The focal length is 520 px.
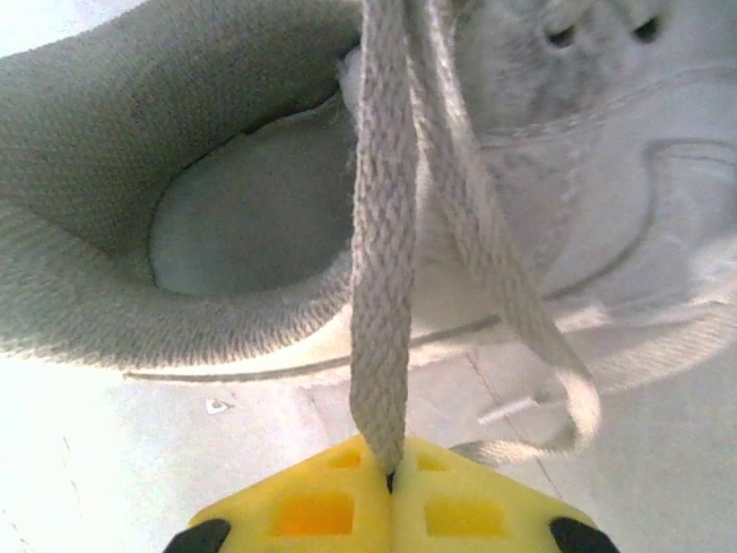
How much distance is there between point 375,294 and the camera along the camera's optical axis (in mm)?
72

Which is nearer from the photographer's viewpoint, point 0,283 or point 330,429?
point 0,283

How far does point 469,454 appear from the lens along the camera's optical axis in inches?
5.83

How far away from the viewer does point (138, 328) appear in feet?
0.288

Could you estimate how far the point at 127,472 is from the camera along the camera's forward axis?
0.192 metres

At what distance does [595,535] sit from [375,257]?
43 mm

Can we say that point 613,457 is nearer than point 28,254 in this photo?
No

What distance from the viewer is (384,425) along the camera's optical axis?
0.255 feet

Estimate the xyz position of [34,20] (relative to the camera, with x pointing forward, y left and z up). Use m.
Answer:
(0.248, 0.159, 0.123)

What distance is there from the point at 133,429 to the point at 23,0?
0.216 metres

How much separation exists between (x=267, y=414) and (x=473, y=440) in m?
0.069

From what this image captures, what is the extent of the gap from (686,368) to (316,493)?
11.1cm

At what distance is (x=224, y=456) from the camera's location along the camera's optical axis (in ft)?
0.588

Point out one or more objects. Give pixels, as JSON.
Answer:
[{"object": "flat white lace", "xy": [382, 282]}]

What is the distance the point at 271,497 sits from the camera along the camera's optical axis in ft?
0.232

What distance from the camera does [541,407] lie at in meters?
0.146

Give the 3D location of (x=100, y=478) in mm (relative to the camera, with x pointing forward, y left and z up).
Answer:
(196, 100, -76)

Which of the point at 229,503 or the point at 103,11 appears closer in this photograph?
the point at 229,503
